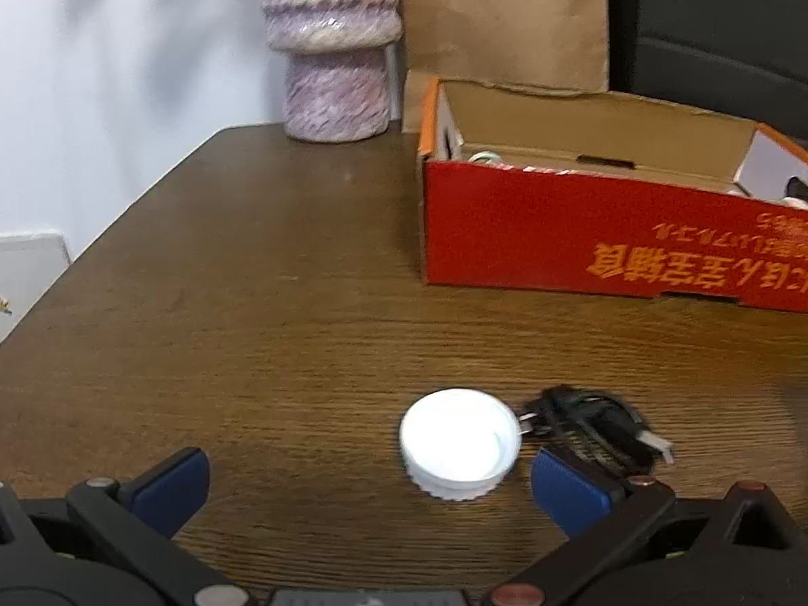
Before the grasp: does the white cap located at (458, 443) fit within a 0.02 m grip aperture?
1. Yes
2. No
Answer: 2
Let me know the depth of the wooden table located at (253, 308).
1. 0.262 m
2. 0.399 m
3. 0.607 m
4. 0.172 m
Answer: 1
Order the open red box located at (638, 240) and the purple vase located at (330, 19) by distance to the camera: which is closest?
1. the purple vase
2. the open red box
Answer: 2
